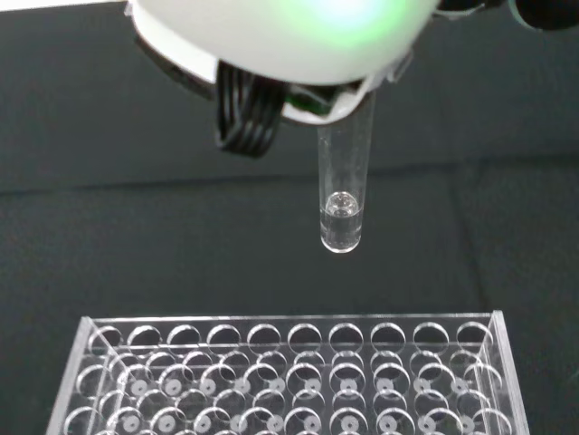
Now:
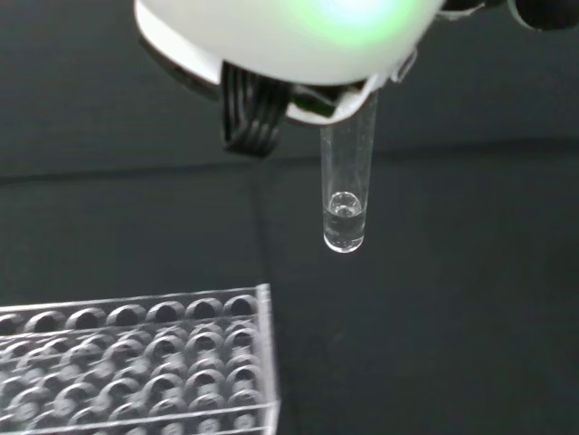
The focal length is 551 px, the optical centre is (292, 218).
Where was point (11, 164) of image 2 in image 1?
[206, 166]
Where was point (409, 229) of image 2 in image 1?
out of view
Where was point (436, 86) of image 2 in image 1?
out of view
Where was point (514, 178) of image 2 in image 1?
out of view
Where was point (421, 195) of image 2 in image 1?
out of view
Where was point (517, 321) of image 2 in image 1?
out of view
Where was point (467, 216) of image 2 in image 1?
out of view
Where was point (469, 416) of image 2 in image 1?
out of view
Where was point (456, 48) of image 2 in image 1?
out of view
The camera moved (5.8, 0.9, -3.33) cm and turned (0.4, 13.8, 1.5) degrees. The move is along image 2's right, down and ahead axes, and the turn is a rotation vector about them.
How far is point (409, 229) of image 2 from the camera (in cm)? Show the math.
In image 1: out of view, so can't triangulate
Depth ≈ 50.6 cm
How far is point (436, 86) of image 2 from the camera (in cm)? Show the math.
In image 1: out of view, so can't triangulate
Depth ≈ 65.5 cm
